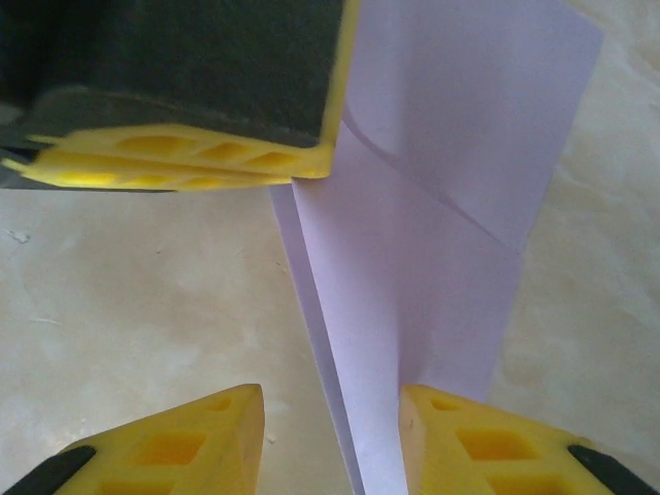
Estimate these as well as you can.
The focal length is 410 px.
What's the depth of the spot at (161, 428) in this frame? (Unit: m) -> About 0.070 m.
What's the depth of the spot at (187, 229) in this frame? (Unit: m) -> About 0.136 m.
What's the depth of the spot at (448, 38) in this frame? (Unit: m) -> About 0.153 m.
What's the depth of the spot at (14, 356) in this frame? (Unit: m) -> About 0.124 m.
What's the depth of the spot at (431, 255) in this frame? (Unit: m) -> About 0.131 m.
What's the depth of the spot at (548, 312) in this frame? (Unit: m) -> About 0.124 m.
